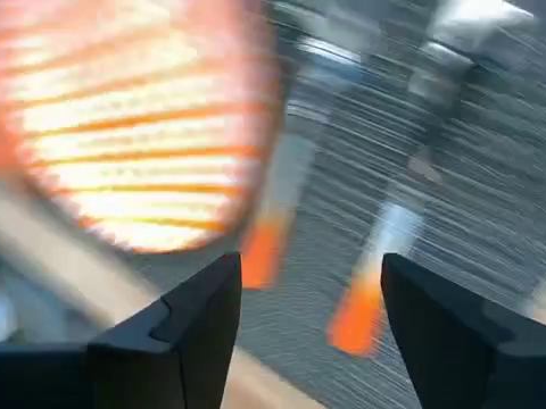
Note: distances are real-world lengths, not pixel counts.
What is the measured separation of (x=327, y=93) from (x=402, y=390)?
0.183 meters

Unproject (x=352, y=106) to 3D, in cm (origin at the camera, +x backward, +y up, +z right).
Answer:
(-19.0, 5.1, 4.1)

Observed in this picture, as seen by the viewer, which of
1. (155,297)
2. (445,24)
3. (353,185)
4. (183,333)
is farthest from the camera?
(155,297)

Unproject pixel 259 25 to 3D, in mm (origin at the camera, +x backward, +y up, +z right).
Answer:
(-200, 98, -7)

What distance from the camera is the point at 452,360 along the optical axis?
68 millimetres

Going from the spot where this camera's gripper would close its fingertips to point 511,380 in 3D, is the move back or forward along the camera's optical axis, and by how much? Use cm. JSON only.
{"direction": "back", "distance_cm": 5.6}

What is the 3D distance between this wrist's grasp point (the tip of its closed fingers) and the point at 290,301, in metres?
0.149

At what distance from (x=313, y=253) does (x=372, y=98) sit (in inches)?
3.89

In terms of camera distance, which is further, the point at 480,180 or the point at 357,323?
the point at 357,323

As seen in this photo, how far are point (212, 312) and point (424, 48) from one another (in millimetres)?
153

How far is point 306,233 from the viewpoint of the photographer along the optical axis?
0.746ft

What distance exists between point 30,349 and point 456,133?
178 millimetres

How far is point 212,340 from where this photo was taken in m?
0.075

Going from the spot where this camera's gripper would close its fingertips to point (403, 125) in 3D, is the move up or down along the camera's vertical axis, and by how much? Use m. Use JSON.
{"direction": "up", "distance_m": 0.058}

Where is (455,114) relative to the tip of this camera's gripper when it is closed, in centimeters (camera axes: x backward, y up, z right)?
(-5.7, 6.0, 7.2)

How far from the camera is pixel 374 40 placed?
0.176 meters

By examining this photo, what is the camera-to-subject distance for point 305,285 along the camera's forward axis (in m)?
0.240

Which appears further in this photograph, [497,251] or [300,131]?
[300,131]

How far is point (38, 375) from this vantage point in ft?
0.114

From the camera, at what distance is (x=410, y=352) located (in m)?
0.085

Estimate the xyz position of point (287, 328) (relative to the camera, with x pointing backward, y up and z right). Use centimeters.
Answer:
(-25.9, -8.8, 1.0)

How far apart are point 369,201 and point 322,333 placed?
0.328 ft

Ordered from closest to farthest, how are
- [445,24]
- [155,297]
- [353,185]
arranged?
[445,24]
[353,185]
[155,297]

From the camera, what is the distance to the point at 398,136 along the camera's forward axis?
7.18 inches

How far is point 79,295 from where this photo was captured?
41.4 centimetres

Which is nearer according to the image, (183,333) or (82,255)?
(183,333)

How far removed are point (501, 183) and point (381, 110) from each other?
65mm
